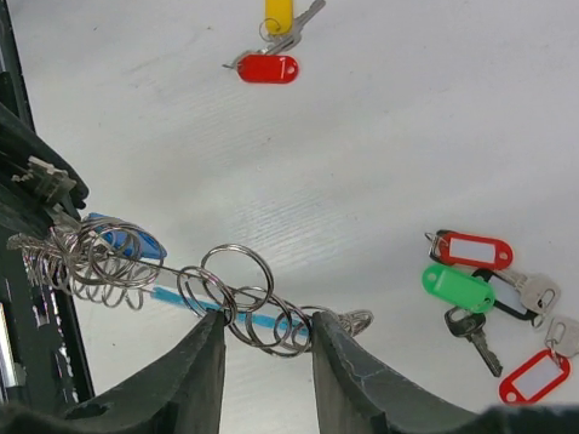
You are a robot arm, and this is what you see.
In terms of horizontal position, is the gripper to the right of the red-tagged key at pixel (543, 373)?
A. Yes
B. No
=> B.
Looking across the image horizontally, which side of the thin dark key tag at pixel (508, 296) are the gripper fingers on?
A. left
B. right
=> A.
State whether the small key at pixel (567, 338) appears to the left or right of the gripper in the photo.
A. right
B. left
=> A.
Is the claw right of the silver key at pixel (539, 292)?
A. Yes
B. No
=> B.
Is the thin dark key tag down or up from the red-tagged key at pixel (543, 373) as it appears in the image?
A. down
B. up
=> B.
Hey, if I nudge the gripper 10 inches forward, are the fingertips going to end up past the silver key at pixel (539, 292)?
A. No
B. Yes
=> B.
